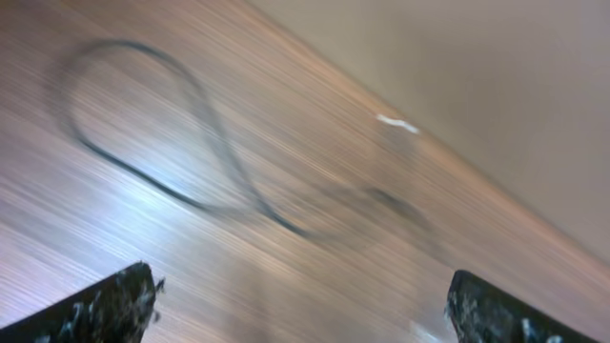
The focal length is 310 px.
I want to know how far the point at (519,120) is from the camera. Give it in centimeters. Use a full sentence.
The camera is separated from the point at (519,120) by 25.2 cm.

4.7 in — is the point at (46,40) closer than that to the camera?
no

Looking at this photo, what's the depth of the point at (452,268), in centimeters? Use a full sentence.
The camera sees the point at (452,268) at a depth of 31.0 cm.

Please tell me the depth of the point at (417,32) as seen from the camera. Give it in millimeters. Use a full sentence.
The z-distance from the camera to the point at (417,32) is 236 mm.

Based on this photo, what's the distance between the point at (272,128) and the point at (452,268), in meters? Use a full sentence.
The point at (272,128) and the point at (452,268) sit about 0.227 m from each other.

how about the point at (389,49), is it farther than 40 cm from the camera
no

